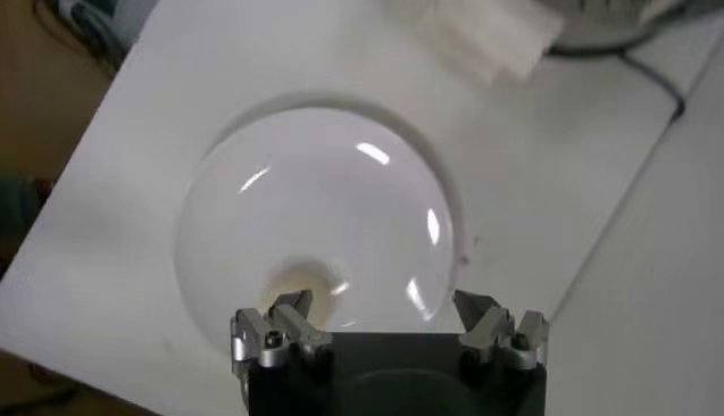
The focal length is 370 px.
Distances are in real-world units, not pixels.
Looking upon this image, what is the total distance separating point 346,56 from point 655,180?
423 mm

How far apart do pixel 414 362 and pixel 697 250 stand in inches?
21.17

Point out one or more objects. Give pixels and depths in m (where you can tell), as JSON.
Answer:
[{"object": "plate", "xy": [316, 227], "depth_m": 0.428}, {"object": "bun", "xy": [296, 283]}]

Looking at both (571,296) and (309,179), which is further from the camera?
(571,296)

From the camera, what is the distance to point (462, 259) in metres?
0.460

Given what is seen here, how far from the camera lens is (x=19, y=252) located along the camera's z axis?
400mm

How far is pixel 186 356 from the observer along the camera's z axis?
0.432 m

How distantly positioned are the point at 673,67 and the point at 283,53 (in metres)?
0.487

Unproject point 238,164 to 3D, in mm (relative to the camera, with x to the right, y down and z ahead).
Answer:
(-134, -47, 403)

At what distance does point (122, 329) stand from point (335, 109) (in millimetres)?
346

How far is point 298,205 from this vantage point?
422 millimetres

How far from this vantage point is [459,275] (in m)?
0.462

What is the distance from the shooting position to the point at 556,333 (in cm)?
48.3

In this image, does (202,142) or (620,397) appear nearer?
(202,142)

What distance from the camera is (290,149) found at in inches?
16.17

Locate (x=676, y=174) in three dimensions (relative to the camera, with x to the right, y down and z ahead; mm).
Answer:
(407, -43, 471)

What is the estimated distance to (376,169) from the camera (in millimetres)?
425
